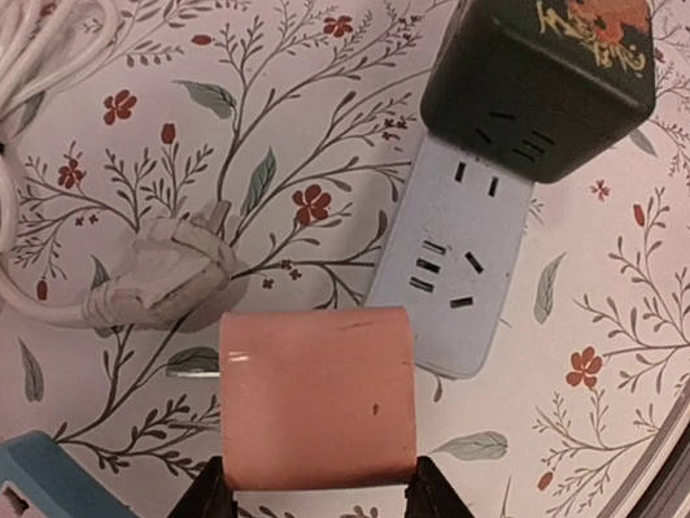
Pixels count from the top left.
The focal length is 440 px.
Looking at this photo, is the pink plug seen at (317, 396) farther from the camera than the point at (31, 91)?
no
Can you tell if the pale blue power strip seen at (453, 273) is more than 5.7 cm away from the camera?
yes
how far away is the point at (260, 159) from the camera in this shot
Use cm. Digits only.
16.7
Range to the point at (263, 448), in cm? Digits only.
8.5
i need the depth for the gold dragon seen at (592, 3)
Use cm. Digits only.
9.5
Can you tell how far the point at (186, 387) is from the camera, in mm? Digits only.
148
